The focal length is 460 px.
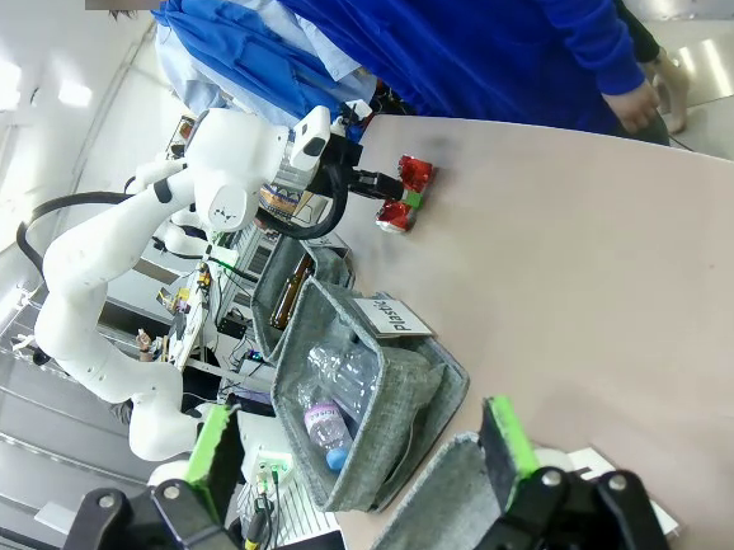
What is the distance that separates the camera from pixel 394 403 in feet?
1.48

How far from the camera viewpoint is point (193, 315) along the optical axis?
102.58 inches

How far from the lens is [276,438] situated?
1.04 metres

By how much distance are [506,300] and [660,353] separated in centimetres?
19.7

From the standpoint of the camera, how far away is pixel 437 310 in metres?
0.59

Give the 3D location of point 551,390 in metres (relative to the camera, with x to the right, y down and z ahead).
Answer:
(0.171, 0.106, 0.393)

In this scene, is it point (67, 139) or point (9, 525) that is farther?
point (67, 139)

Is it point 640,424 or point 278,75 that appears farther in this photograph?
point 278,75

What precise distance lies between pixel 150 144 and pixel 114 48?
137.6cm

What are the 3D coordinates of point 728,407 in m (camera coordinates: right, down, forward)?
(0.257, 0.092, 0.245)

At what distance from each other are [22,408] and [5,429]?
321 mm

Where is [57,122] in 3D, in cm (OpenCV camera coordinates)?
(-267.4, -133.8, 321.3)

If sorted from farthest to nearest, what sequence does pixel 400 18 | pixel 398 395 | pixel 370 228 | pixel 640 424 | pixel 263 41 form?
pixel 263 41 → pixel 370 228 → pixel 400 18 → pixel 398 395 → pixel 640 424

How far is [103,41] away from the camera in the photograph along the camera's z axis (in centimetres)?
341.0

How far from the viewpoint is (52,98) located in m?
2.90

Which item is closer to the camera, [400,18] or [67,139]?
[400,18]

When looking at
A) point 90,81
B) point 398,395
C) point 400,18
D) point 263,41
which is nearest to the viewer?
point 398,395

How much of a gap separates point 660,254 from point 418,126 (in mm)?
566

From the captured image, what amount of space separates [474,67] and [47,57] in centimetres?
330.7

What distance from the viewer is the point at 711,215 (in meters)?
0.30

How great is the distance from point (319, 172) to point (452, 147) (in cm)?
21.7

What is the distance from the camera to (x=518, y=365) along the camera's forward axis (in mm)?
439

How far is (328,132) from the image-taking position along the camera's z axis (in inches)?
23.36
